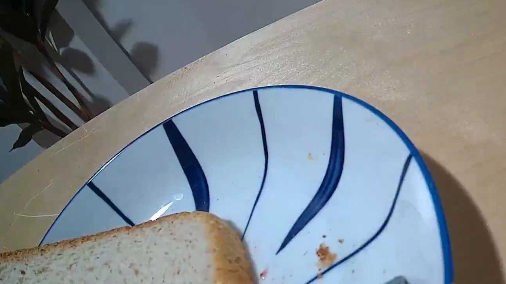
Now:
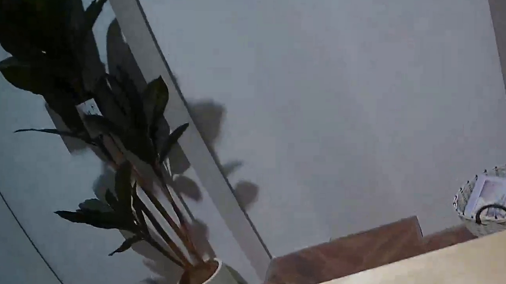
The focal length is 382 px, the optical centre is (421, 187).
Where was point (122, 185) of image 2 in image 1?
[7, 72]
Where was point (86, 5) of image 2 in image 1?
out of view
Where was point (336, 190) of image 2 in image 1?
hidden
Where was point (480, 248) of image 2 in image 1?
out of view
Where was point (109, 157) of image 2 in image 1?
out of view
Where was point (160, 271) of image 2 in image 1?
hidden
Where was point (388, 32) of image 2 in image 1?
out of view
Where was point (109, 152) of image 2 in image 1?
out of view
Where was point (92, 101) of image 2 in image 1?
out of view
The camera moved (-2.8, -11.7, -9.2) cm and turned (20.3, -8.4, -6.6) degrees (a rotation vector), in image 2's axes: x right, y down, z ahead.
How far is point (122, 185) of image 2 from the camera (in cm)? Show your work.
Same point in image 1: (7, 72)
Lens distortion: too large to triangulate
Depth by eye: about 121.4 cm
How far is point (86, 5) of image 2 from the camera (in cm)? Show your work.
Same point in image 1: out of view, so can't triangulate
Depth by eye: about 114.2 cm
